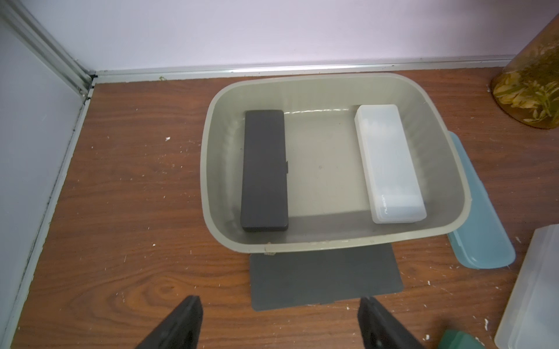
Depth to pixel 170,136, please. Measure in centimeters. about 36.3 centimeters
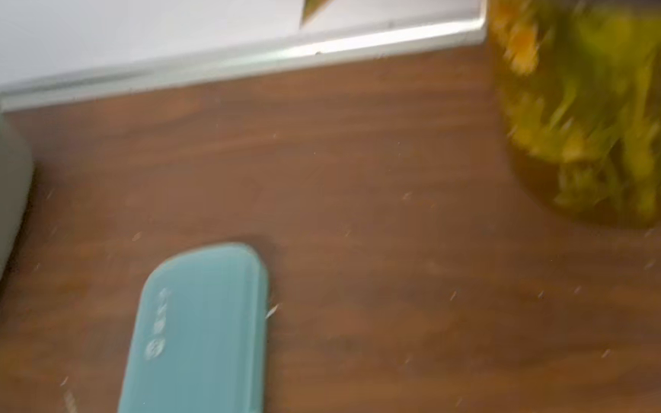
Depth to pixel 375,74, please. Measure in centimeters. about 39.3 centimeters
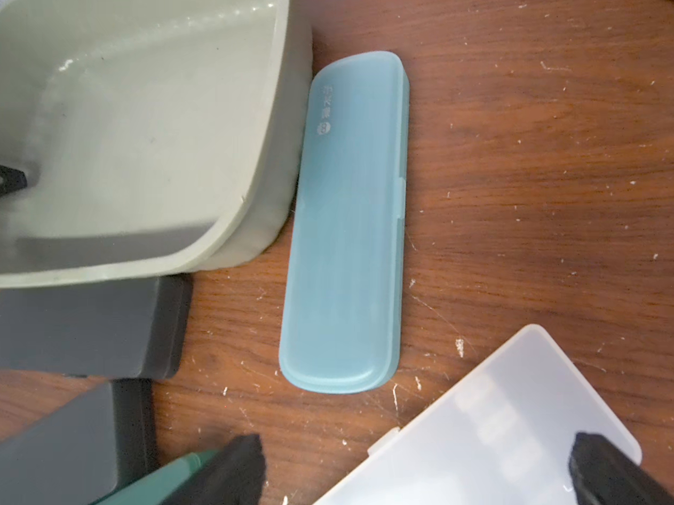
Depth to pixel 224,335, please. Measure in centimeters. about 27.8 centimeters
